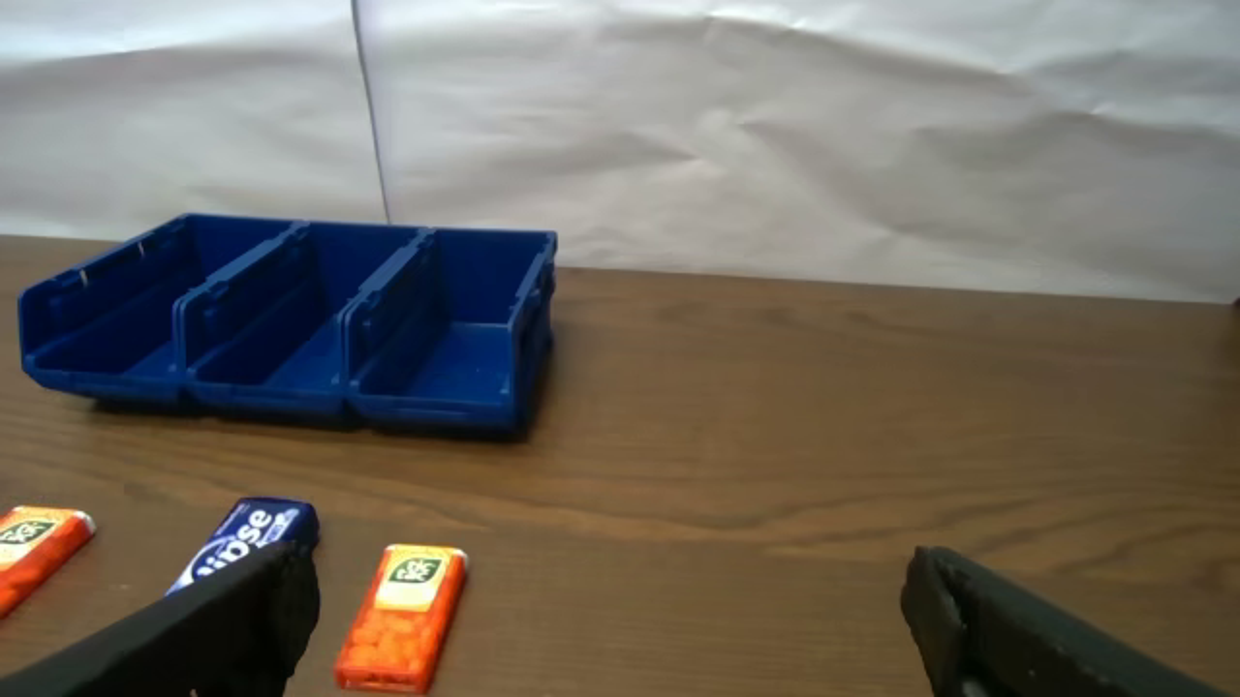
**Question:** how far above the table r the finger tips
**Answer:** 0.171 metres

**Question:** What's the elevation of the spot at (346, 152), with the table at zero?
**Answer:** 0.104 metres

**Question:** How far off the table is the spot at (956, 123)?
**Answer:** 0.150 metres

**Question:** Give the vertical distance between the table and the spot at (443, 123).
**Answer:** 0.132 metres

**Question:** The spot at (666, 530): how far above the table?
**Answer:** 0.000 metres

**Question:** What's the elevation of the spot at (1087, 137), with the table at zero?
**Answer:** 0.143 metres

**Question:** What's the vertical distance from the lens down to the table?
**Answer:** 0.248 metres

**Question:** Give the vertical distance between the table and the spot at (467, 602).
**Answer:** 0.000 metres

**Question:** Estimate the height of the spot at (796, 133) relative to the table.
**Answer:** 0.136 metres

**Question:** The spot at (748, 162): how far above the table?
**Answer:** 0.110 metres

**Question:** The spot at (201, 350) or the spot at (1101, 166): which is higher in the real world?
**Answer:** the spot at (1101, 166)

